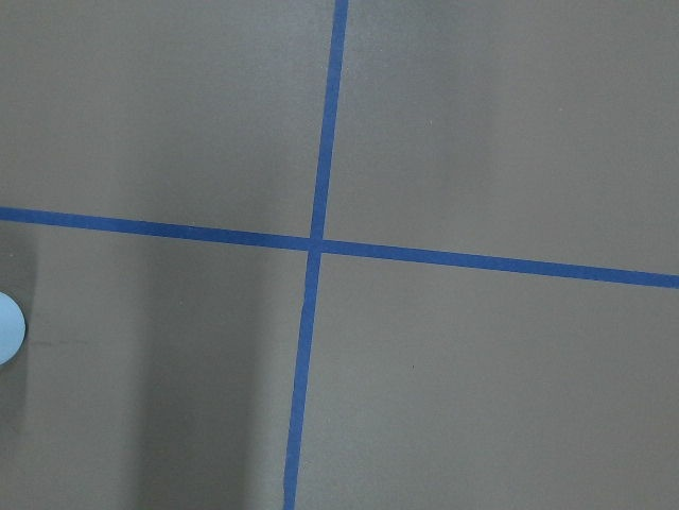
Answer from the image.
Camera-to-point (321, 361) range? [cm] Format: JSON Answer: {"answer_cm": 37.0}
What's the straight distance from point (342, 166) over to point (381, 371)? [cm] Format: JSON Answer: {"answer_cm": 15.9}
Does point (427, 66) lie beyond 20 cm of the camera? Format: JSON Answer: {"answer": true}
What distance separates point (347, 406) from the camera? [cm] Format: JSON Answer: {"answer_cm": 37.0}
